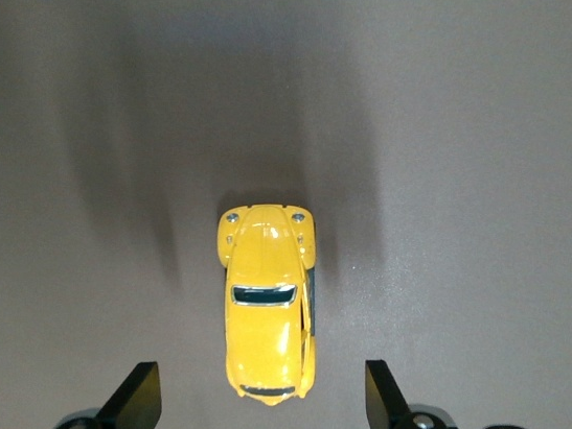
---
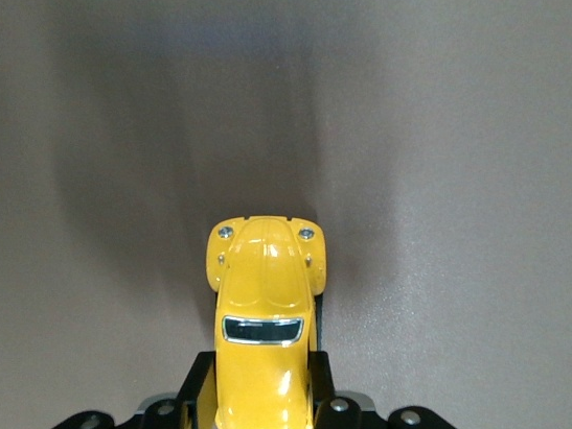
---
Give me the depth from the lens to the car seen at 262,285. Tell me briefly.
Close to 14.1 cm.
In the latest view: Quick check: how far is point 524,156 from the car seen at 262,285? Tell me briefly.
Roughly 11.0 cm.
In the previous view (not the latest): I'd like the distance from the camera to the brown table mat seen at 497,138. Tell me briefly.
Its depth is about 18.8 cm.
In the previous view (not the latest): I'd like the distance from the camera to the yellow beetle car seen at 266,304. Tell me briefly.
That's 16.3 cm.
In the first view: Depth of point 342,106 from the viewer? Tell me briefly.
The depth is 18.9 cm.
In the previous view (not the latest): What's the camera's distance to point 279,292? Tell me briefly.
Roughly 16.3 cm from the viewpoint.
